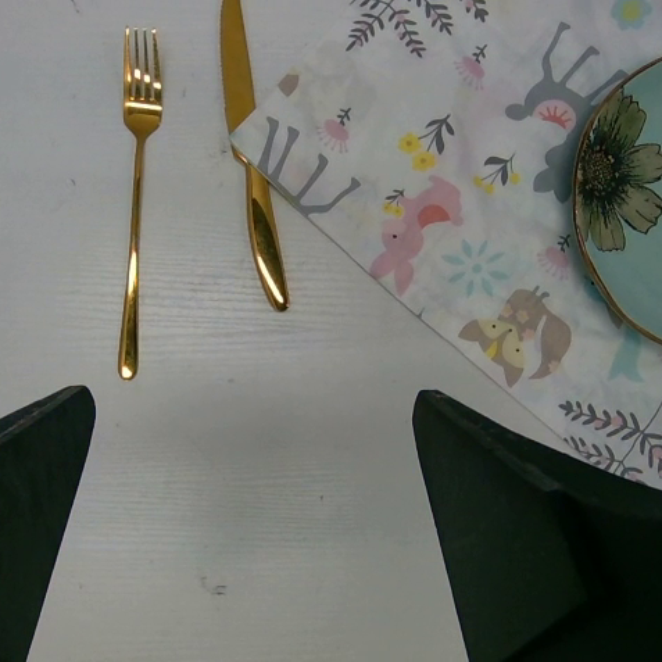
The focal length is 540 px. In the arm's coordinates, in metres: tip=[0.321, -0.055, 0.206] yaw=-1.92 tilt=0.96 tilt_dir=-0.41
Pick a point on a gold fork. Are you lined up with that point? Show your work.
Gold fork: pixel (142, 106)
Spot straight below the gripper: (239, 385)
Offset right in the image ≈ -0.062 m
Offset up in the image ≈ 0.173 m
Image right, in the arm's axes = (cos(yaw), sin(yaw)) = (cos(-1.92), sin(-1.92)) = (-0.342, -0.940)
Image up, in the arm's axes = (-sin(yaw), cos(yaw)) = (0.940, -0.342)
Move = offset right * image right + offset up * image up = -0.062 * (-0.342, -0.940) + 0.173 * (0.940, -0.342) = (0.184, -0.001) m
Goal = tip + move = (0.321, -0.055) + (0.184, -0.001) = (0.505, -0.056) m
Length of the move = sqrt(0.184^2 + (-0.001)^2) = 0.184 m
Lined up (within 0.02 m)? 0.184 >= 0.02, so no
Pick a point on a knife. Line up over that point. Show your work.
Knife: pixel (233, 47)
Spot straight below the gripper: (239, 385)
Offset right in the image ≈ -0.005 m
Offset up in the image ≈ 0.212 m
Image right, in the arm's axes = (cos(yaw), sin(yaw)) = (cos(-1.92), sin(-1.92)) = (-0.342, -0.940)
Image up, in the arm's axes = (-sin(yaw), cos(yaw)) = (0.940, -0.342)
Move = offset right * image right + offset up * image up = -0.005 * (-0.342, -0.940) + 0.212 * (0.940, -0.342) = (0.201, -0.068) m
Goal = tip + move = (0.321, -0.055) + (0.201, -0.068) = (0.522, -0.123) m
Length of the move = sqrt(0.201^2 + (-0.068)^2) = 0.212 m
Lined up before moving (within 0.02 m)? 0.212 >= 0.02, so no
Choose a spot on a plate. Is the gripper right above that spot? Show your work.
Plate: pixel (650, 149)
Spot straight below the gripper: (239, 385)
Offset right in the image ≈ 0.264 m
Offset up in the image ≈ 0.152 m
Image right, in the arm's axes = (cos(yaw), sin(yaw)) = (cos(-1.92), sin(-1.92)) = (-0.342, -0.940)
Image up, in the arm's axes = (-sin(yaw), cos(yaw)) = (0.940, -0.342)
Move = offset right * image right + offset up * image up = 0.264 * (-0.342, -0.940) + 0.152 * (0.940, -0.342) = (0.053, -0.300) m
Goal = tip + move = (0.321, -0.055) + (0.053, -0.300) = (0.374, -0.355) m
Length of the move = sqrt(0.053^2 + (-0.300)^2) = 0.305 m
Lined up (within 0.02 m)? 0.305 >= 0.02, so no
